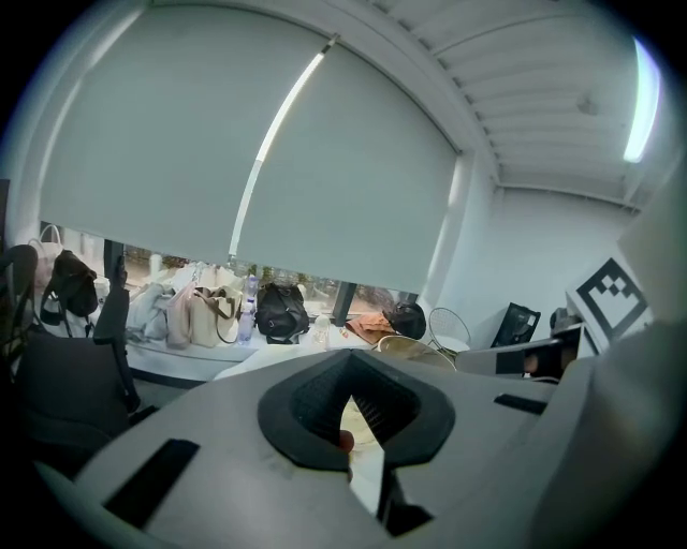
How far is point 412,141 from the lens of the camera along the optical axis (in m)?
1.07

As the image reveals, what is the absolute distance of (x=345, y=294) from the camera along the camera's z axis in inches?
48.49

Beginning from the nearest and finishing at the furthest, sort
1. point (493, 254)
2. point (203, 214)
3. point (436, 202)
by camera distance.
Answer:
point (203, 214) < point (436, 202) < point (493, 254)

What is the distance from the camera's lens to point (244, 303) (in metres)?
0.78

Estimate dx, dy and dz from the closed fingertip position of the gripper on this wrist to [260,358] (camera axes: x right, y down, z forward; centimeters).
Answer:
(-41.0, 34.7, 54.7)

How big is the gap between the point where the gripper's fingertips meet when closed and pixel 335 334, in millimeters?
1130

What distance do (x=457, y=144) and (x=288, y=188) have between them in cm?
190.0

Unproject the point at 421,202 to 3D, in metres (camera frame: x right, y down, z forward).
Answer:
(0.670, -0.640, 1.300)

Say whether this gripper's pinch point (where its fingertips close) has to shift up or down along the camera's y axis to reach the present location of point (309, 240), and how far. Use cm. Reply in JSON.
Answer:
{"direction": "up", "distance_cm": 24.9}

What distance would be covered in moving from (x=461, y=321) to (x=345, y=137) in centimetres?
200.0

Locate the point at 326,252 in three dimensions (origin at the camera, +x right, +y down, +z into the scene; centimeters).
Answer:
(-12.0, -13.4, 100.8)

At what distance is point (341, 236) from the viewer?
1.03 meters

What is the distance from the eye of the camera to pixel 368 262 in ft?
3.92

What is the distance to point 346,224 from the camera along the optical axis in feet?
3.34

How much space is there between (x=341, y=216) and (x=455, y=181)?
1494mm

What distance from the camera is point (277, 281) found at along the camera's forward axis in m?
1.06

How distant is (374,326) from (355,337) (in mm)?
176

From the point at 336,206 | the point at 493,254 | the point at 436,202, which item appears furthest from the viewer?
the point at 493,254

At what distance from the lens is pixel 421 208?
1320 millimetres

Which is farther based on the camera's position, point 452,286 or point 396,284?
point 452,286

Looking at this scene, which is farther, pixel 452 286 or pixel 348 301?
pixel 452 286

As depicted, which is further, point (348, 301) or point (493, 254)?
point (493, 254)

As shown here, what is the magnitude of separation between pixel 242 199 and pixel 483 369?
3.251 ft

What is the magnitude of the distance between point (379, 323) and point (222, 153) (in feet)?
5.01

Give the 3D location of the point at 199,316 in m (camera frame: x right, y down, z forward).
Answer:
(-0.667, 0.197, 0.574)

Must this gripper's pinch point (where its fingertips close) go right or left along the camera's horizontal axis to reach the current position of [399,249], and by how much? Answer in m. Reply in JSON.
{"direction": "right", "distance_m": 0.445}

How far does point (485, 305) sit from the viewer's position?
1816 mm
